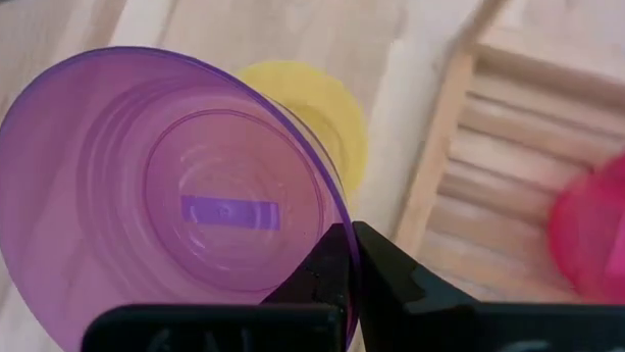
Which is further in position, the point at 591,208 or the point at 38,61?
the point at 38,61

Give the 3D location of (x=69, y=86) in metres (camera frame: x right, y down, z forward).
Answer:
(-0.069, -0.025, 0.093)

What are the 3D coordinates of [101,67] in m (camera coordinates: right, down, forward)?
(-0.059, -0.030, 0.092)

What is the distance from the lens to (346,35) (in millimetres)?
272

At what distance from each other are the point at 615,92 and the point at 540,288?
0.487 feet

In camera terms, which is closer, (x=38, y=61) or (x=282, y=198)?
(x=282, y=198)

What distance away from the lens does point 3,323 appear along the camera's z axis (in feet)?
0.83

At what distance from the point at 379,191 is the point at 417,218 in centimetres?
3.5

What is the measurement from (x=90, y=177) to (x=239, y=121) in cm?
5.9

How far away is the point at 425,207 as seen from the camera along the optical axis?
23.1cm

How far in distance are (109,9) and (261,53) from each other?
14.8cm

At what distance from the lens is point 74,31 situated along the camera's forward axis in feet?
0.96

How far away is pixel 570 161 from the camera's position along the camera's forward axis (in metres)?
0.24

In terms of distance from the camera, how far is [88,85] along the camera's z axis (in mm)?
96

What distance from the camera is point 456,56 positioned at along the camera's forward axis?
245 mm

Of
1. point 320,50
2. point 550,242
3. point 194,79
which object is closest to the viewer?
point 194,79

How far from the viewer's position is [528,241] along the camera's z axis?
23.4 centimetres

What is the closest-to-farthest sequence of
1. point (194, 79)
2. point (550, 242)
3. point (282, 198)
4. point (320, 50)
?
point (194, 79), point (282, 198), point (550, 242), point (320, 50)

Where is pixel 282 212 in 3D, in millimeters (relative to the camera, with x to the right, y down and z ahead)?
(-12, 14, 128)

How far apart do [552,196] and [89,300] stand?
0.937ft

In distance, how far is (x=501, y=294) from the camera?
22.8cm

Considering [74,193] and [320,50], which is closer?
[74,193]

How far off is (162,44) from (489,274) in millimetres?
319
